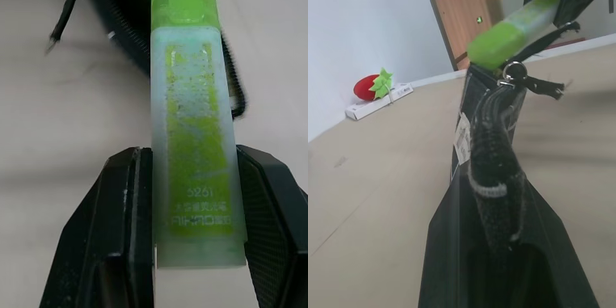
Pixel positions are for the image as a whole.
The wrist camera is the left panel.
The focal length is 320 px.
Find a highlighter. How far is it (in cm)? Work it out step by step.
Location: (194, 132)
Edge pixels: (151, 115), (231, 114)
Size in pixels = √((231 - 151)² + (115 - 114)²) = 80 px
Physical size ≈ 2.4 cm
Depth = focal length · physical size / size in pixels = 320 · 2.4 / 80 = 9.6 cm
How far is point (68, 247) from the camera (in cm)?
6.2
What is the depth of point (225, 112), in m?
0.096
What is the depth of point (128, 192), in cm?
7.0
